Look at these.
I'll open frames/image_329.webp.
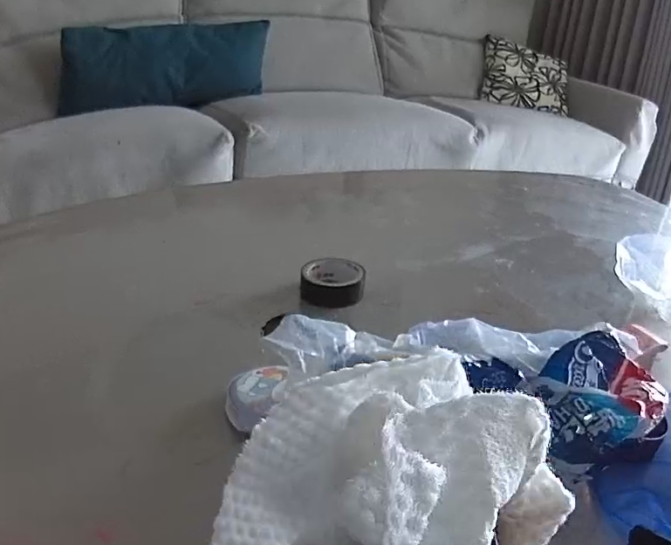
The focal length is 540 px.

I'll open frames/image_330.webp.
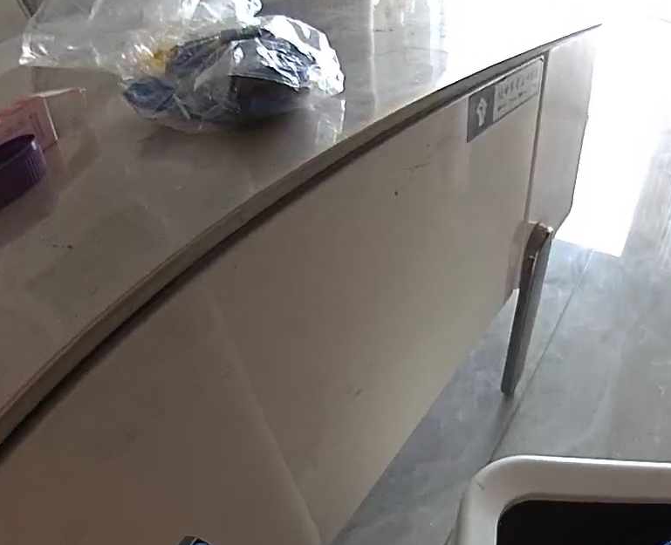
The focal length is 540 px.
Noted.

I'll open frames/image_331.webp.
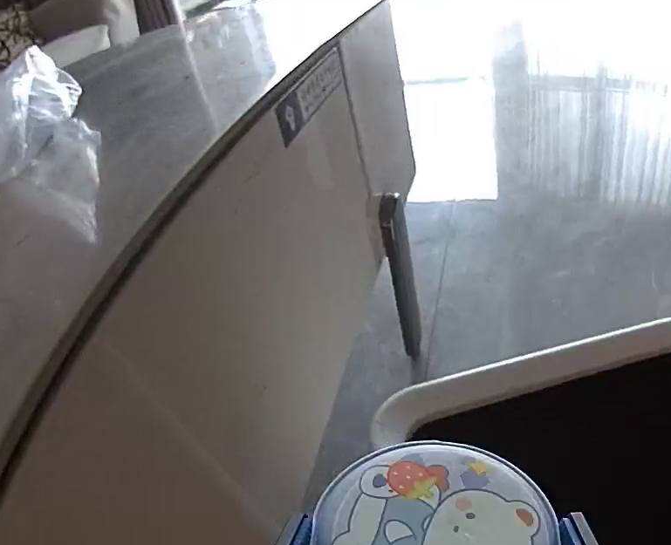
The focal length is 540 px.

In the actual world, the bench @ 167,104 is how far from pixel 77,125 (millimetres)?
111 mm.
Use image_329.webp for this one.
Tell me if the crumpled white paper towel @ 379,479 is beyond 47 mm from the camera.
Yes.
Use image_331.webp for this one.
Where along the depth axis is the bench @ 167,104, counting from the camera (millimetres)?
348 mm.
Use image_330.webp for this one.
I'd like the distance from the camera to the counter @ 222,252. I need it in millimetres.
166 mm.
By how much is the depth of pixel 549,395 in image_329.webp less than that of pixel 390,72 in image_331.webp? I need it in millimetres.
311 mm.
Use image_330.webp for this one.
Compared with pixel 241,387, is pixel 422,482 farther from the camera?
Yes.
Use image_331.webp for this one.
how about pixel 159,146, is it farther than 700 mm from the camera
No.
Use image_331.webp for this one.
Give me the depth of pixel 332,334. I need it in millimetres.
427 mm.
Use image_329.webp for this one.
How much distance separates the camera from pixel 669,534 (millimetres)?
175 mm.
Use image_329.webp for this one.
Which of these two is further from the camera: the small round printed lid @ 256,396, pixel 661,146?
Pixel 661,146.
